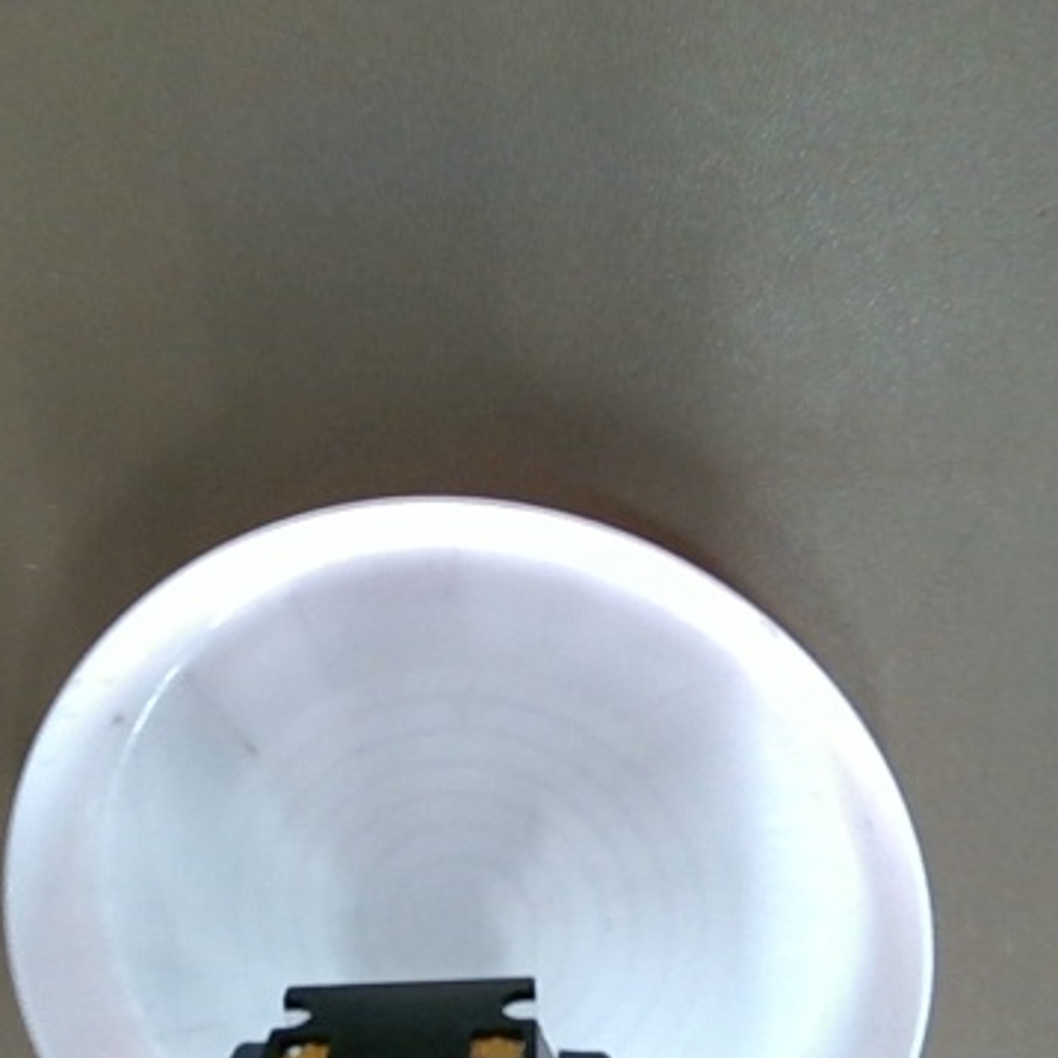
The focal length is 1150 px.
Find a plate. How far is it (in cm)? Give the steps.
Position in the image: (400, 740)
Opposite edges: (20, 793), (929, 909)
Size in pixels = √((929 - 20)² + (909 - 793)²) = 916 px
True size ≈ 17.9 cm
Depth = focal length · true size / size in pixels = 1150 · 17.9 / 916 = 22.5 cm
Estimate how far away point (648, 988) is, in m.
0.237
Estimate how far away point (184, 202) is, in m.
0.208
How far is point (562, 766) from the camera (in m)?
0.225
